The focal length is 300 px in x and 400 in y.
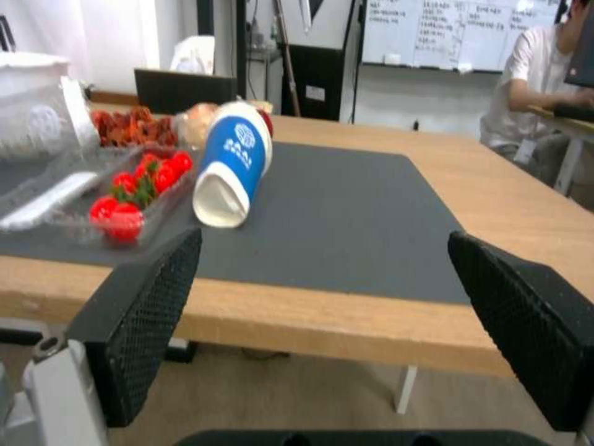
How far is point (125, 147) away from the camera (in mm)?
483

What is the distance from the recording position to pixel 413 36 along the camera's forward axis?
7.533ft

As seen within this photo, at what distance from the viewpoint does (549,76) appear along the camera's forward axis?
1507 millimetres

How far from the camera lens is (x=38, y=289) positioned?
0.241 metres

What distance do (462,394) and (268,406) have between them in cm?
72.8

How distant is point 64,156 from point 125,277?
1.456ft

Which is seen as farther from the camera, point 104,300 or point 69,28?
point 69,28

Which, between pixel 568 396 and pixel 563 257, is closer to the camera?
pixel 568 396

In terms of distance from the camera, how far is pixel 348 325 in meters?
0.230

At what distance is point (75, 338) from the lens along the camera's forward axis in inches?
2.45

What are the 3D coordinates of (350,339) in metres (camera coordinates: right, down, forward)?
(0.040, 0.064, 0.224)

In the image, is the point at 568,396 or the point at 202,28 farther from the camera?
the point at 202,28

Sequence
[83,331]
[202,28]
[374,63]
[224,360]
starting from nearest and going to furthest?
[83,331]
[202,28]
[224,360]
[374,63]

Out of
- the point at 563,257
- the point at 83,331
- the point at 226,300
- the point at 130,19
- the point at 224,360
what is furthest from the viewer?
the point at 224,360

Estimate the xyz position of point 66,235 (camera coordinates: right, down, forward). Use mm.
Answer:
(-230, 6, 295)

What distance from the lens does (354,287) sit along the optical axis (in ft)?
0.869

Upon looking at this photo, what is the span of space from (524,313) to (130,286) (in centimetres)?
10.7

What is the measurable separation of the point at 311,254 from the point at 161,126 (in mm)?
402

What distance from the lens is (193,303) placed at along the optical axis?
0.238m

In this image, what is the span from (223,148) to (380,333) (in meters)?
0.219

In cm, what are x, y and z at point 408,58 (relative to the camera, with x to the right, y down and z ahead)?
(88.5, -99.9, 235.4)

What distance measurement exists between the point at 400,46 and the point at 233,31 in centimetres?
155.4

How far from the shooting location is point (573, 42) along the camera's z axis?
55.62 inches
